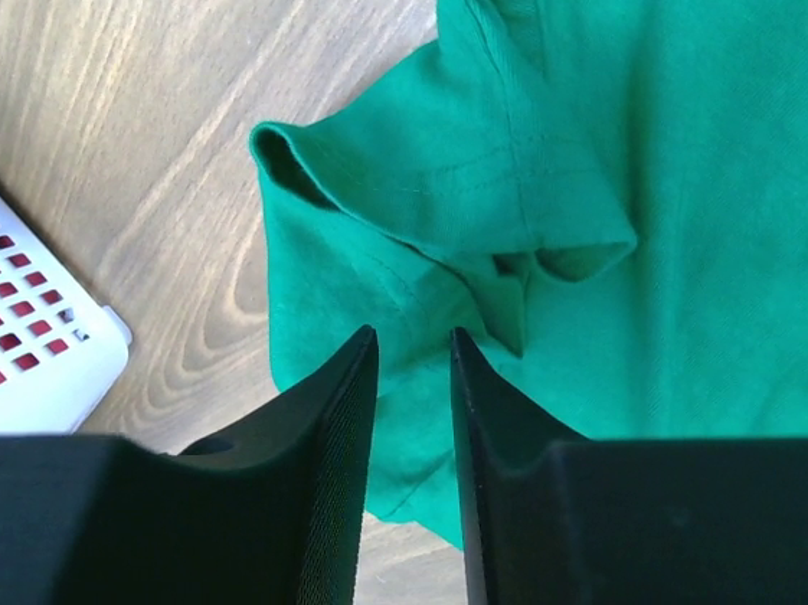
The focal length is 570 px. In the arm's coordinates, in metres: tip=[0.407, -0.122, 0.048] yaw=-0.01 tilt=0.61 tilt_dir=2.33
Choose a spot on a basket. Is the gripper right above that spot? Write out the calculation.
Basket: pixel (48, 349)
Going straight down, the gripper lands at: (425, 321)
Gap right in the image ≈ -0.168 m
Gap up in the image ≈ -0.049 m
Image right, in the arm's axes = (cos(yaw), sin(yaw)) = (cos(-0.01), sin(-0.01)) = (1.000, -0.010)
Image up, in the arm's axes = (-sin(yaw), cos(yaw)) = (0.010, 1.000)
Move = gap right × image right + gap up × image up = -0.168 × (1.000, -0.010) + (-0.049) × (0.010, 1.000) = (-0.168, -0.047) m
New position = tip + move = (0.407, -0.122) + (-0.168, -0.047) = (0.239, -0.169) m
Length of the move = √((-0.168)² + (-0.047)²) = 0.174 m
Lined up (within 0.02 m)? 0.174 ≥ 0.02, so no
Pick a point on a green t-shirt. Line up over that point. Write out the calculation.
Green t-shirt: pixel (624, 179)
Going straight down, the gripper lands at: (425, 321)
Gap right in the image ≈ 0.045 m
Gap up in the image ≈ 0.041 m
Image right, in the arm's axes = (cos(yaw), sin(yaw)) = (cos(-0.01), sin(-0.01)) = (1.000, -0.010)
Image up, in the arm's axes = (-sin(yaw), cos(yaw)) = (0.010, 1.000)
Move = gap right × image right + gap up × image up = 0.045 × (1.000, -0.010) + 0.041 × (0.010, 1.000) = (0.045, 0.041) m
New position = tip + move = (0.407, -0.122) + (0.045, 0.041) = (0.452, -0.081) m
Length of the move = √(0.045² + 0.041²) = 0.061 m
Lined up before the move (within 0.02 m)? 0.061 ≥ 0.02, so no
